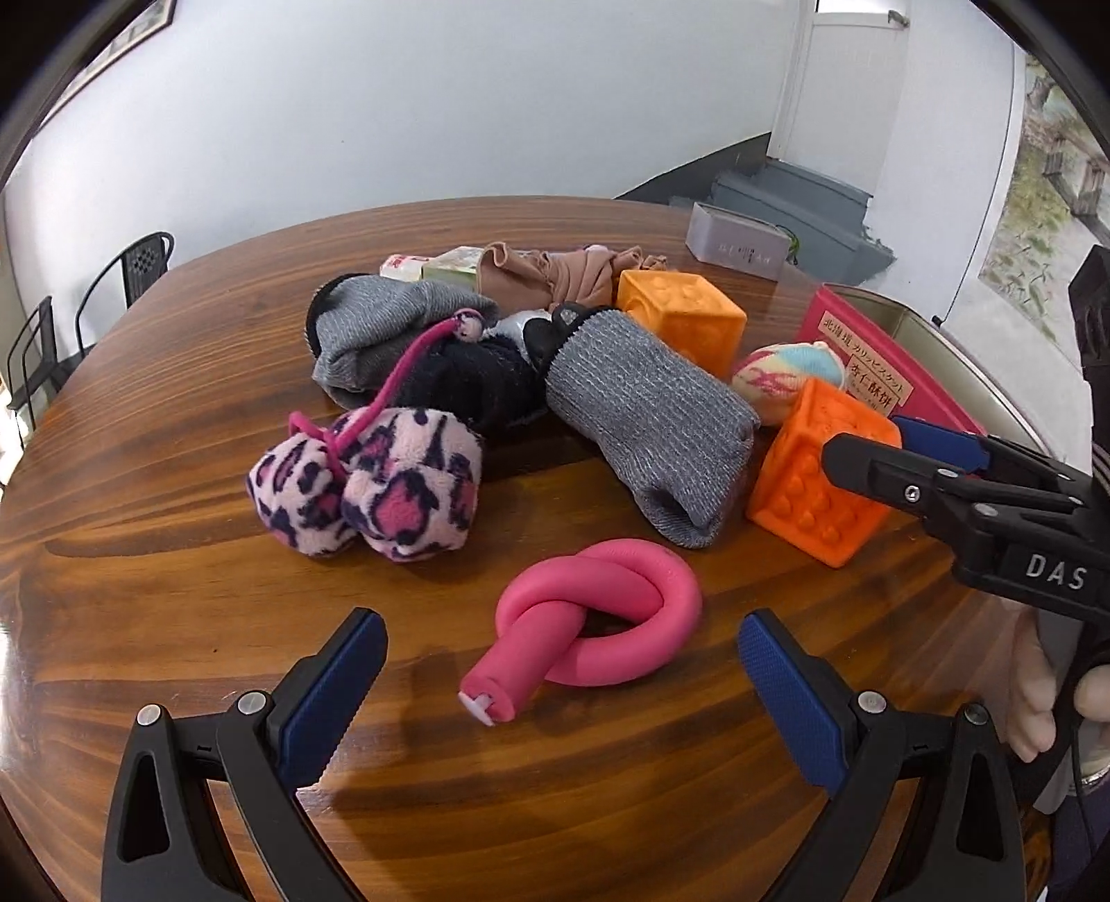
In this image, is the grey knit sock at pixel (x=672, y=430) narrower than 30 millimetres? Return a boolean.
false
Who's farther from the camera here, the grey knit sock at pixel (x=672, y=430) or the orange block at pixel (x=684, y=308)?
orange block
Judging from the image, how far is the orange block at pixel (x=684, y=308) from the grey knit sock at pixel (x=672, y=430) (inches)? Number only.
3.4
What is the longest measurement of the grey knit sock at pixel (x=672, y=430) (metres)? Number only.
0.084
